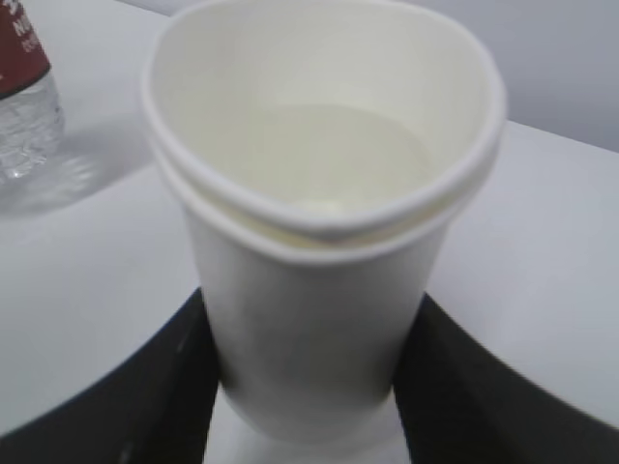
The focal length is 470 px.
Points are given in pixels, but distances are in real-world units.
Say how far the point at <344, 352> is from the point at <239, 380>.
roughly 34 millimeters

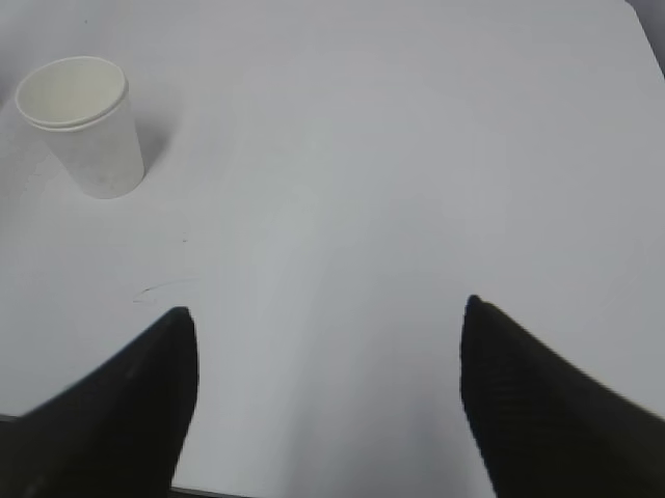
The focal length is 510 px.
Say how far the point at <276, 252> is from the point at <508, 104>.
roughly 279 millimeters

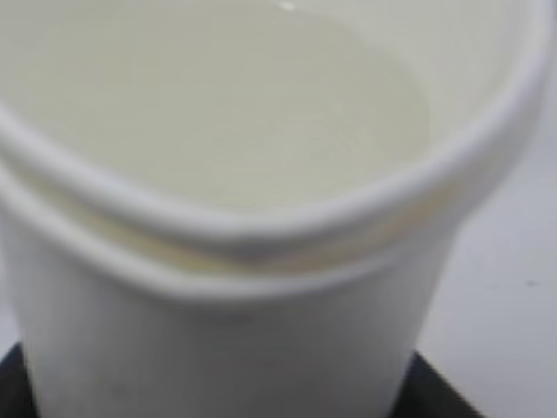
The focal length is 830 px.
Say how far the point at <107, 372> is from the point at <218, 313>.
roughly 17 millimeters

